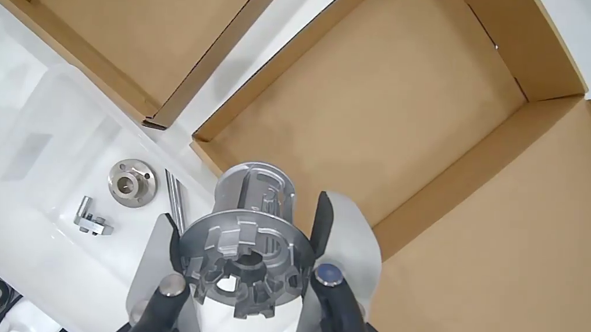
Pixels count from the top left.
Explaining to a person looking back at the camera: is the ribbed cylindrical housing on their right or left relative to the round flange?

left

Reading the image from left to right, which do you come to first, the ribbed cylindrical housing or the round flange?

the round flange

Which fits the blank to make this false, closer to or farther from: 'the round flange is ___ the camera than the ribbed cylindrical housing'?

closer to

